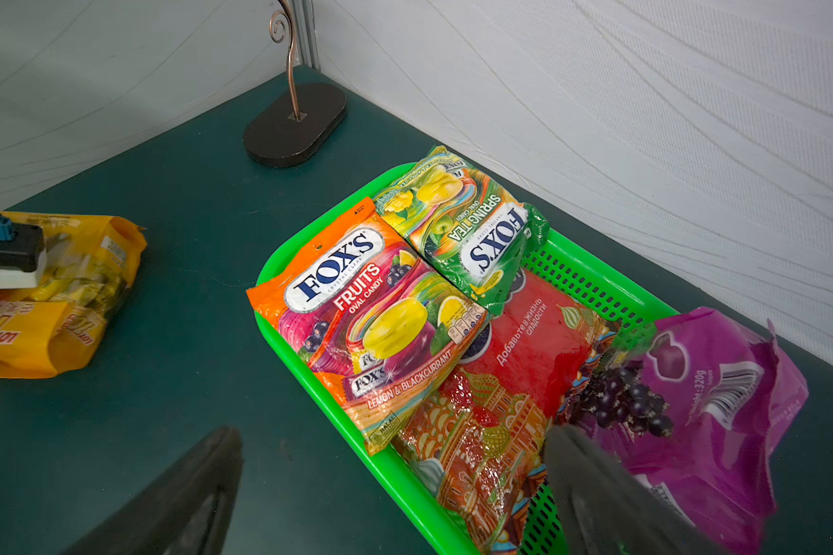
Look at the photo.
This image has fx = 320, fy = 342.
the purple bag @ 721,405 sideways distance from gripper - right by 198 mm
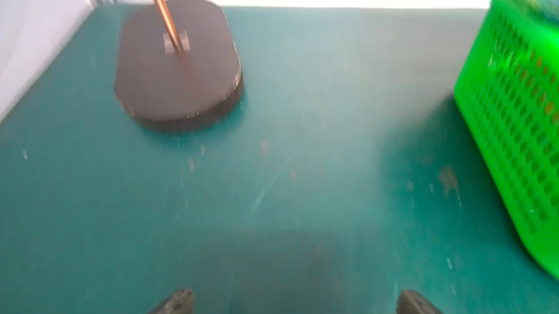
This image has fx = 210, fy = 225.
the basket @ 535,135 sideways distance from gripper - right by 150 mm
